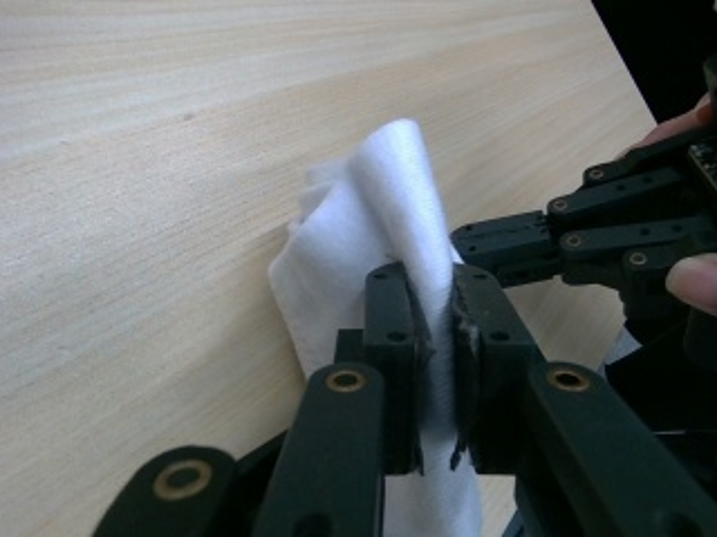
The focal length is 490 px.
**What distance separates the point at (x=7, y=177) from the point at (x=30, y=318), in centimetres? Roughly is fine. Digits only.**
4

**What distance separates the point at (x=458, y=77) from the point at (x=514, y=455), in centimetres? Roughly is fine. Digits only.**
23

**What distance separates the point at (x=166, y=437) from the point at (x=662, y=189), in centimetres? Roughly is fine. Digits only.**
19

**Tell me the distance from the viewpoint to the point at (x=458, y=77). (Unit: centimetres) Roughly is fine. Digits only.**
26

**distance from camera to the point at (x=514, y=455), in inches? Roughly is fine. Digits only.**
3

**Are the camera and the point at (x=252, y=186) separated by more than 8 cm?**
Yes.

